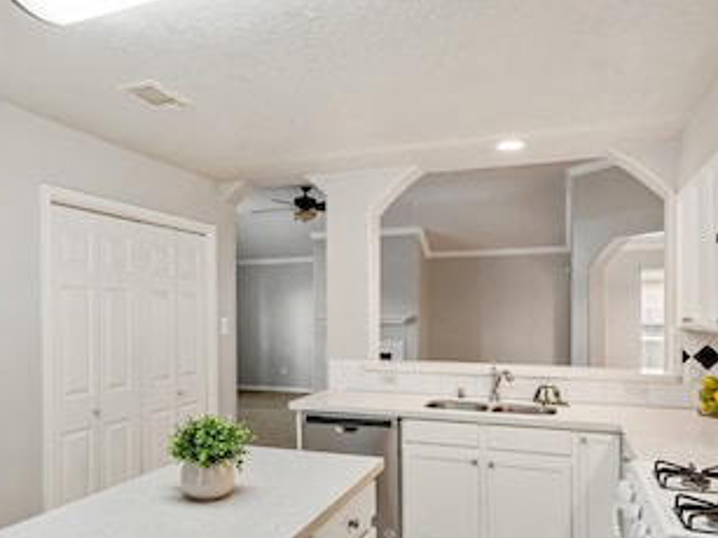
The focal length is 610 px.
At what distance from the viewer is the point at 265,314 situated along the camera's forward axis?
32.7ft

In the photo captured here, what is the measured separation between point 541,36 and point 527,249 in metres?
5.41

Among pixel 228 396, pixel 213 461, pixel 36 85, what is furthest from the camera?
pixel 228 396

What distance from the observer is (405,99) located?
2946 millimetres

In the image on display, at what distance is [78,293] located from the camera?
10.4 feet

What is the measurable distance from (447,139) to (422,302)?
162 inches

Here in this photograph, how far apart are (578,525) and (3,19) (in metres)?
3.23

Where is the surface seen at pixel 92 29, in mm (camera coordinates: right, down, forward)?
(-943, -825, 2150)

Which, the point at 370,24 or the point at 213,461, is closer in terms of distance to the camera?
the point at 213,461

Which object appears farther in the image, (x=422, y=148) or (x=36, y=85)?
(x=422, y=148)

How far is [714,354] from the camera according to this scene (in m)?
3.31

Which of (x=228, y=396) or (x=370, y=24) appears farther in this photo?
(x=228, y=396)

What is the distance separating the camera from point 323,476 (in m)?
1.89

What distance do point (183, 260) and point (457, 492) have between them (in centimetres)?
229

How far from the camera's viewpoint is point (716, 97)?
111 inches

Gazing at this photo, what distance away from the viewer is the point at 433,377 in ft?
12.9

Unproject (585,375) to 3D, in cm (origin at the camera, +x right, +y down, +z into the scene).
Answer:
(132, 65, 370)

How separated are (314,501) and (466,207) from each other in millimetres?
5323

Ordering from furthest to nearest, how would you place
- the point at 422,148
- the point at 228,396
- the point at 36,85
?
1. the point at 228,396
2. the point at 422,148
3. the point at 36,85

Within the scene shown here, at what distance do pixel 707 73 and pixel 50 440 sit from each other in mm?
3399

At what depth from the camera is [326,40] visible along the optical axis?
231cm

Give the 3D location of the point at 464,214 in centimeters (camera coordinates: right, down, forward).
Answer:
(110, -55, 682)

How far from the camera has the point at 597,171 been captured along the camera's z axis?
5576 millimetres
